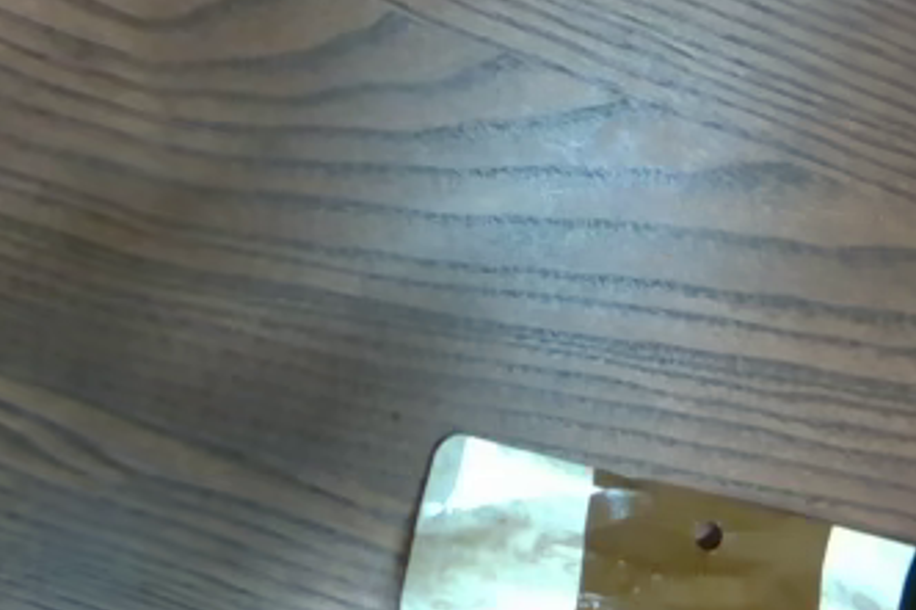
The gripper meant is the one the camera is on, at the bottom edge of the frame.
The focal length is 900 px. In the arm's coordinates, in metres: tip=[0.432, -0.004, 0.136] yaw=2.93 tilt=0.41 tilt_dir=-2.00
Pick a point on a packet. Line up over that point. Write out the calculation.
Packet: pixel (608, 592)
Where the gripper would land: (360, 361)
Error right in the image: about 0.068 m
Error up in the image: about -0.063 m
Image right, in the arm's axes = (cos(yaw), sin(yaw)) = (cos(2.93), sin(2.93)) = (-0.978, 0.210)
Image up, in the arm's axes = (-sin(yaw), cos(yaw)) = (-0.210, -0.978)
Move = error right * image right + error up * image up = 0.068 * (-0.978, 0.210) + (-0.063) * (-0.210, -0.978) = (-0.053, 0.076) m
Target = tip + move = (0.432, -0.004) + (-0.053, 0.076) = (0.379, 0.072) m
Distance to move = sqrt((-0.053)^2 + 0.076^2) = 0.093 m
Lined up to begin with (within 0.02 m)? 0.093 >= 0.02, so no
